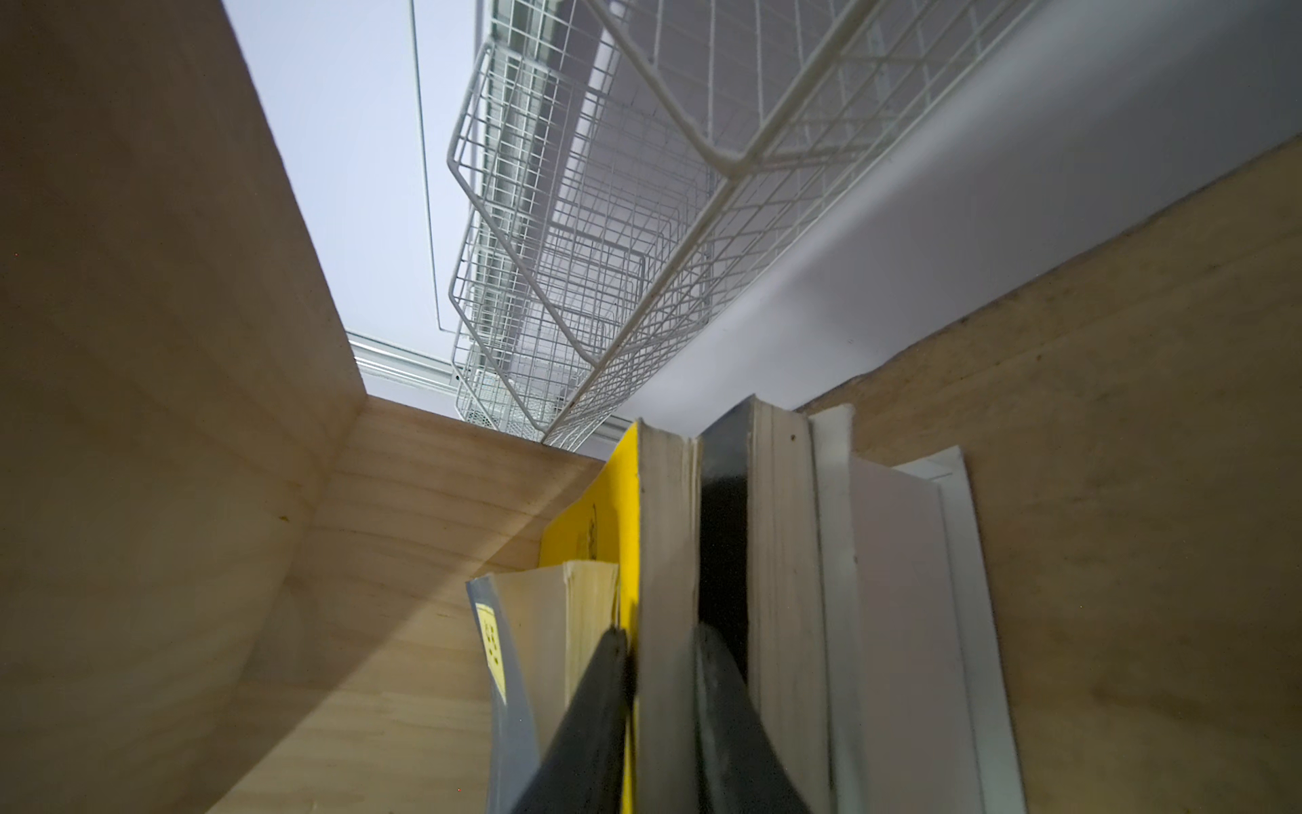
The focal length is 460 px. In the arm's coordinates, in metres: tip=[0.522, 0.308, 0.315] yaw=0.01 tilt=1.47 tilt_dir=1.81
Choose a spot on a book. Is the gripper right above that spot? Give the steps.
Book: pixel (630, 524)
Where the gripper would land: (652, 652)
Offset right in the image ≈ 0.026 m, after correcting for the viewing angle (in raw pixels, the point is left of the landing spot)
Offset up in the image ≈ 0.009 m
Image right, in the arm's axes = (cos(yaw), sin(yaw)) = (cos(0.01), sin(0.01)) = (1.000, 0.010)
Image up, in the arm's axes = (-sin(yaw), cos(yaw)) = (-0.010, 1.000)
Move = offset right * image right + offset up * image up = 0.026 * (1.000, 0.010) + 0.009 * (-0.010, 1.000) = (0.026, 0.009) m
Target = tip + move = (0.522, 0.308) + (0.026, 0.009) = (0.548, 0.317) m
Length of the move = sqrt(0.026^2 + 0.009^2) = 0.028 m
Lined up (within 0.02 m)? 0.028 >= 0.02, so no
